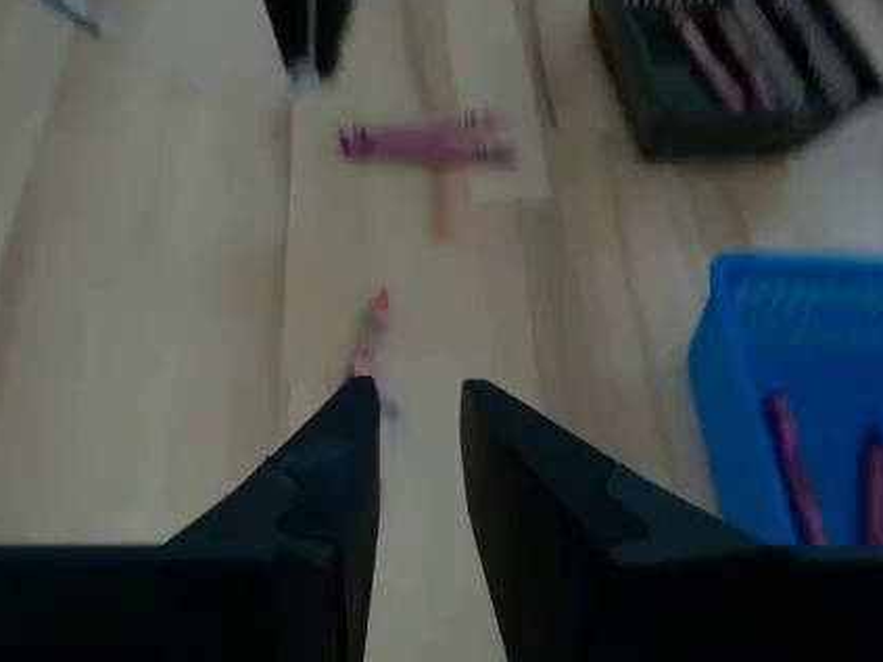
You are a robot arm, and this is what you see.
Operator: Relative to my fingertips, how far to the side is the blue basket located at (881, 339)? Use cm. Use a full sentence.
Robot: The sideways correction needed to align the end effector with the blue basket located at (881, 339) is 21.5 cm to the right.
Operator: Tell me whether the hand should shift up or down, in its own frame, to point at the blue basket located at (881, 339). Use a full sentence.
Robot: In the tool frame, pointing straight at the blue basket located at (881, 339) requires the gripper to move down.
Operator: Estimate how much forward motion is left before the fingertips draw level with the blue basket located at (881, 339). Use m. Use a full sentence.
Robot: In the pointing direction, the distance still to close between the jaws and the blue basket located at (881, 339) is 0.171 m.
